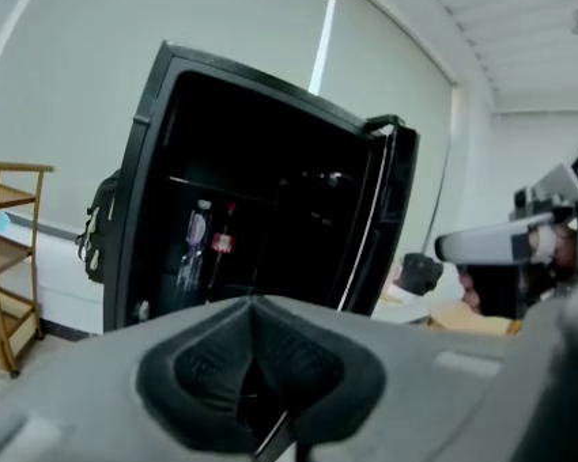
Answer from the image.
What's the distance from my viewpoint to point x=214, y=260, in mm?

514 mm.

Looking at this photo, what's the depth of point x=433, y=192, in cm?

186.8 cm.

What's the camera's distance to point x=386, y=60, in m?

1.185 m.

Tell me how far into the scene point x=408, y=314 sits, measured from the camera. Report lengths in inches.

66.6 in.

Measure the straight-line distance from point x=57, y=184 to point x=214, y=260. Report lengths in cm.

85.5 cm.

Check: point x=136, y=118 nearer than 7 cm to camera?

No.

